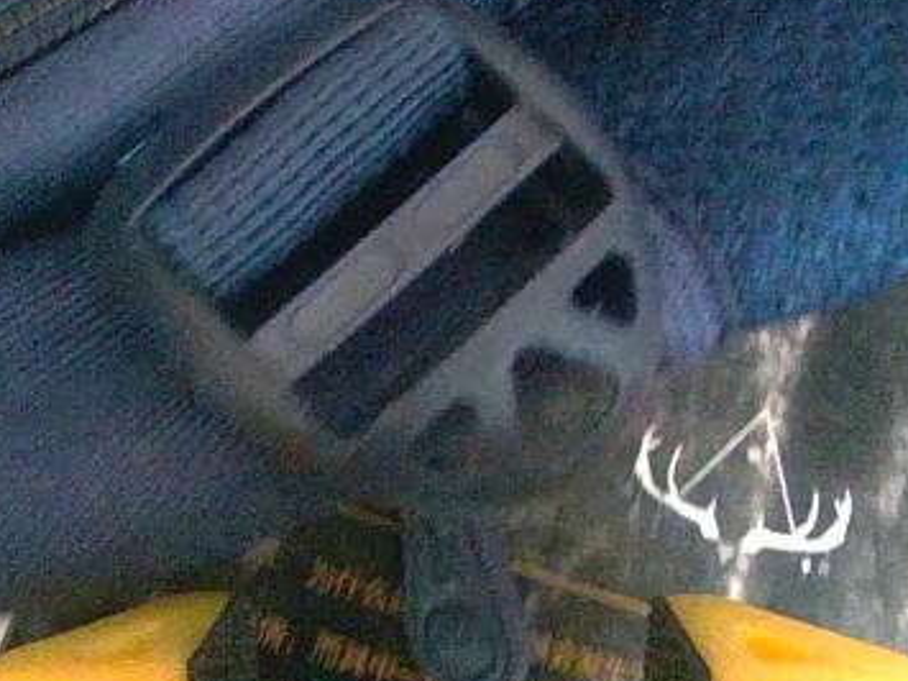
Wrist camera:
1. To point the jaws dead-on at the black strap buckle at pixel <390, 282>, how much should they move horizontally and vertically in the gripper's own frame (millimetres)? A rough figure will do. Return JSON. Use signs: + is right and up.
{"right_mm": -5, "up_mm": 39}
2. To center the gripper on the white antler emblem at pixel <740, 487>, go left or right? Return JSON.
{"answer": "right"}
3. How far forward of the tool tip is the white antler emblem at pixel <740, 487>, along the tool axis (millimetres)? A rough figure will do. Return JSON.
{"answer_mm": 33}
